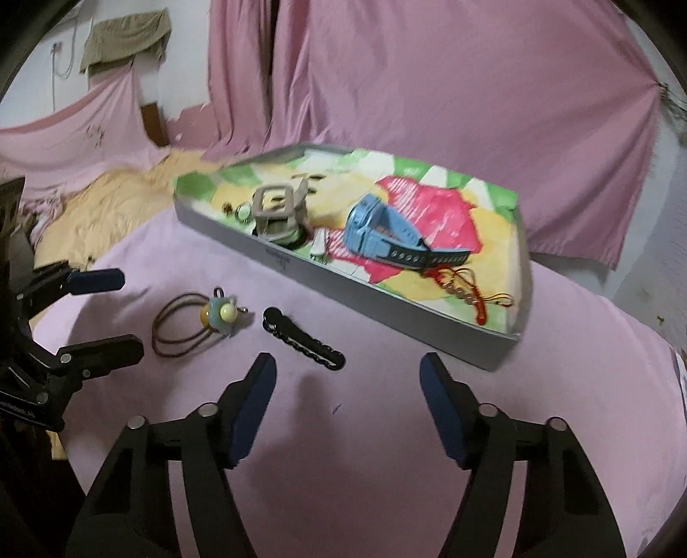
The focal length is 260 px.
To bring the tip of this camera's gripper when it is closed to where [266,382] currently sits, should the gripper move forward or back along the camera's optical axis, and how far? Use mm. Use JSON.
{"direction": "back", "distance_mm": 32}

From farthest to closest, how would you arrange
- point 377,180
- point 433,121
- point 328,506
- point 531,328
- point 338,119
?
1. point 338,119
2. point 433,121
3. point 377,180
4. point 531,328
5. point 328,506

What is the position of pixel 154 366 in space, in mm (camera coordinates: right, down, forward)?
(-123, 50, 133)

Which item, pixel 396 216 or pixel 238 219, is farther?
pixel 238 219

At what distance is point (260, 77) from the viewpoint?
980 millimetres

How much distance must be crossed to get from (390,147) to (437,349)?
0.88 metres

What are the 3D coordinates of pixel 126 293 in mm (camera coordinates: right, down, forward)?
(-194, 3, 174)

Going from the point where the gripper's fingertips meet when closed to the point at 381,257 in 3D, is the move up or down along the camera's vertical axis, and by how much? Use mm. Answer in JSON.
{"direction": "up", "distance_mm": 61}

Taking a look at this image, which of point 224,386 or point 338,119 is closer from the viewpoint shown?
point 224,386

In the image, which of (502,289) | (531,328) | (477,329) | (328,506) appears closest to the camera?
(328,506)

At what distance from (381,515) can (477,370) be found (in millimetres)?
104

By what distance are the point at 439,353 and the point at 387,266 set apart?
83 millimetres

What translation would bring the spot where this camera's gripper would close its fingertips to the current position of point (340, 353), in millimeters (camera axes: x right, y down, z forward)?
(-4, 1, 25)

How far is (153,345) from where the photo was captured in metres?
0.14

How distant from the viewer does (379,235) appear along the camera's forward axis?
18.9 centimetres

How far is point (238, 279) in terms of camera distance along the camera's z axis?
0.633 feet

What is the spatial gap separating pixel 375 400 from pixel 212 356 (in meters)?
0.10

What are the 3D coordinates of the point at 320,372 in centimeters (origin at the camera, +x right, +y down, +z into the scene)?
(-1.4, 4.7, 14.5)

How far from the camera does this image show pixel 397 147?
0.83 meters

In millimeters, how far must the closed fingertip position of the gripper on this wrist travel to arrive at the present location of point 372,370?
26

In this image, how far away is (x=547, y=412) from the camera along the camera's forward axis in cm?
12.2

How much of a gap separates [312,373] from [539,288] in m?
0.22

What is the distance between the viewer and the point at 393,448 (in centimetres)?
11.5

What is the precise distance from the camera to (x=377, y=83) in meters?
0.72

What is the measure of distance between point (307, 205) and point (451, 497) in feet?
0.94

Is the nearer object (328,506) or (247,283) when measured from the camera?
(328,506)

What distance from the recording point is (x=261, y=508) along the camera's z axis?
0.09 meters
